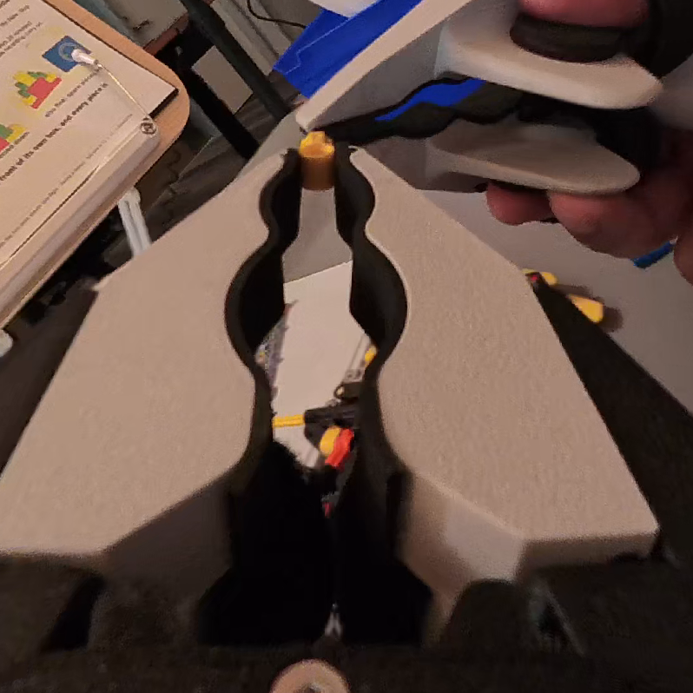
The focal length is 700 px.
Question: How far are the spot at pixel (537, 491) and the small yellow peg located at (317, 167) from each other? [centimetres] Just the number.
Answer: 7.9

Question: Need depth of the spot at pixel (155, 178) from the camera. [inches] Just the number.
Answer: 156.5

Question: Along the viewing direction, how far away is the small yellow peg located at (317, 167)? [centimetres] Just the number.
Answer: 13.1

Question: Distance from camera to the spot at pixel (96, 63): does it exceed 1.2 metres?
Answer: no

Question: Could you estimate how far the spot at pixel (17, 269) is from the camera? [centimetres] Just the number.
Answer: 42.4

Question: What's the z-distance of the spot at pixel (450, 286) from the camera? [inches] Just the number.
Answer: 3.8

